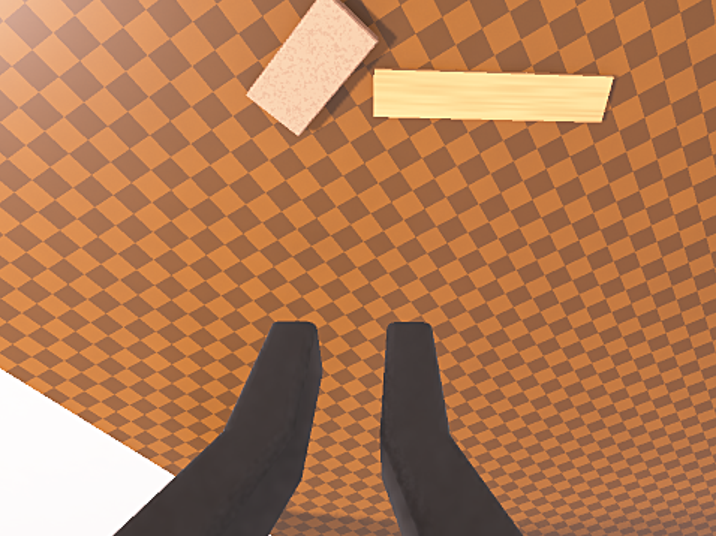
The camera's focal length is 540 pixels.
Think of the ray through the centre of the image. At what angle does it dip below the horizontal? About 54°.
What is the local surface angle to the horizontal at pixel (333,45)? About 0°.
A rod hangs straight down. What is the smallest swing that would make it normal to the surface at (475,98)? About 0°.
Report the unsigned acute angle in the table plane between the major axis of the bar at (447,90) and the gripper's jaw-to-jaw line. About 3°.
